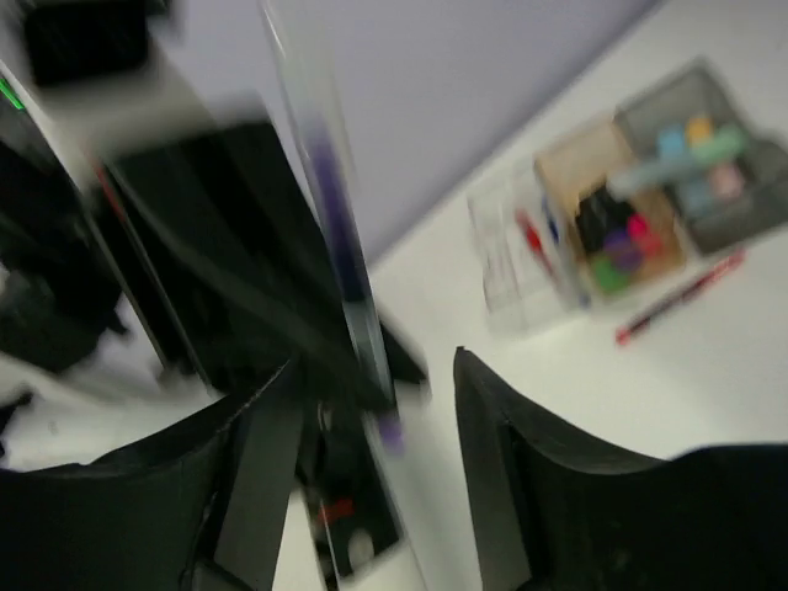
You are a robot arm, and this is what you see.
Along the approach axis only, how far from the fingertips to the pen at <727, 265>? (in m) I'd say 0.183 m.
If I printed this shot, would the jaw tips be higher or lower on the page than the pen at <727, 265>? The jaw tips are lower in the shot.
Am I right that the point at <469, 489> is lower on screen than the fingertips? Yes.
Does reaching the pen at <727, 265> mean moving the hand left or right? My answer: right.
